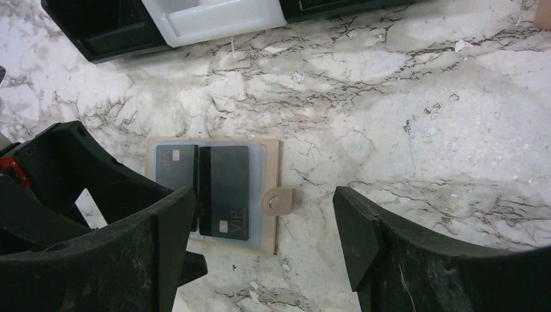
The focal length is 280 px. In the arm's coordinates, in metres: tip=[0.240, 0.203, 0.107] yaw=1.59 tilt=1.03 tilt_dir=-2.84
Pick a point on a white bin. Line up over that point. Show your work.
White bin: at (192, 21)
Going straight down, the gripper lands at: (317, 188)
Offset right in the image: about -0.095 m
Offset up in the image: about 0.148 m
Image right, in the arm's axes = (cos(yaw), sin(yaw)) = (cos(1.59), sin(1.59)) = (-0.019, 1.000)
Image up, in the arm's axes = (-sin(yaw), cos(yaw)) = (-1.000, -0.019)
Move = offset right * image right + offset up * image up = -0.095 * (-0.019, 1.000) + 0.148 * (-1.000, -0.019) = (-0.146, -0.098) m
Target = tip + move = (0.240, 0.203) + (-0.146, -0.098) = (0.094, 0.105) m
Length of the move = sqrt((-0.146)^2 + (-0.098)^2) = 0.176 m
Lined up already (within 0.02 m)? 0.176 >= 0.02, so no
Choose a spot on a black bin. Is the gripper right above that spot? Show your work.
Black bin: at (106, 35)
Going straight down, the gripper lands at: (317, 188)
Offset right in the image: about -0.205 m
Offset up in the image: about 0.159 m
Image right, in the arm's axes = (cos(yaw), sin(yaw)) = (cos(1.59), sin(1.59)) = (-0.019, 1.000)
Image up, in the arm's axes = (-sin(yaw), cos(yaw)) = (-1.000, -0.019)
Move = offset right * image right + offset up * image up = -0.205 * (-0.019, 1.000) + 0.159 * (-1.000, -0.019) = (-0.155, -0.208) m
Target = tip + move = (0.240, 0.203) + (-0.155, -0.208) = (0.085, -0.005) m
Length of the move = sqrt((-0.155)^2 + (-0.208)^2) = 0.259 m
Lined up (within 0.02 m)? 0.259 >= 0.02, so no
